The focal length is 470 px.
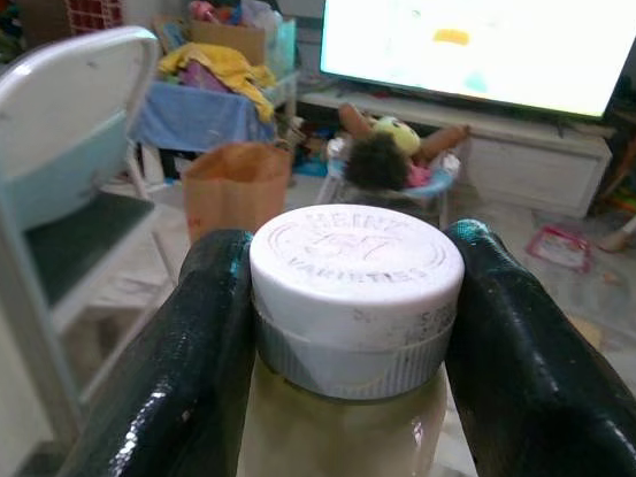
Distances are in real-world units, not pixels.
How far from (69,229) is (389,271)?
2.920ft

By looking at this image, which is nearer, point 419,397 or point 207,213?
point 419,397

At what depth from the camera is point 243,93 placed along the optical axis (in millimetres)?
1491

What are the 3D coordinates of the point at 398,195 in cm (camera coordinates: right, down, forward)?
(22.0, -11.7, 128.9)

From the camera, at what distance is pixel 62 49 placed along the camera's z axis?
0.562m

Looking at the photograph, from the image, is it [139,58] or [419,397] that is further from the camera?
[139,58]

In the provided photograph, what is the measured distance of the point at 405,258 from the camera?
0.078m

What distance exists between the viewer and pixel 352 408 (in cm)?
7.5

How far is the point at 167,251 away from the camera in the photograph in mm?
1026

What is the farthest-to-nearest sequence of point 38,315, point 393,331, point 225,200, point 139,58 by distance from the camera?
1. point 225,200
2. point 139,58
3. point 38,315
4. point 393,331

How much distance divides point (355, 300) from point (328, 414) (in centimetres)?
2.2

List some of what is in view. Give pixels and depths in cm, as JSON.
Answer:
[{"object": "jar", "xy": [354, 301], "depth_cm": 6.6}]

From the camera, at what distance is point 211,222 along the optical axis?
1.280 meters

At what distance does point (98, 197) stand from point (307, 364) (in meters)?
0.956

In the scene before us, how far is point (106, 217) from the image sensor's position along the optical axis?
872mm

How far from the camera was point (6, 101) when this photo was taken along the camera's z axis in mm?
513

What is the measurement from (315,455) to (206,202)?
3.917ft

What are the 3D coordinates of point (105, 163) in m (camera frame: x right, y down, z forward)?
(-0.398, -0.140, 0.868)
